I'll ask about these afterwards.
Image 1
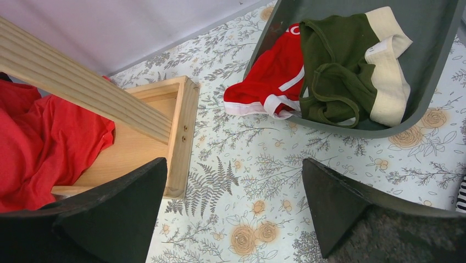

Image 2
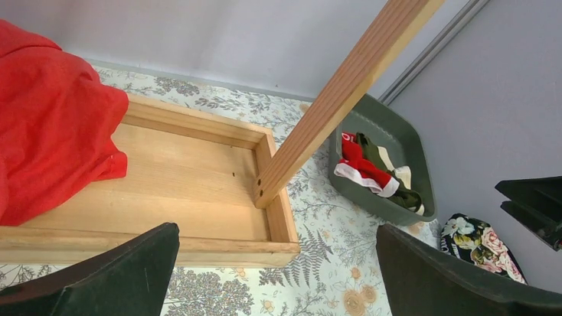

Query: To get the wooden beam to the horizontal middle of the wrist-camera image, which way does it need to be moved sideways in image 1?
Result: right
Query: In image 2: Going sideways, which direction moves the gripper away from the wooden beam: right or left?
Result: left
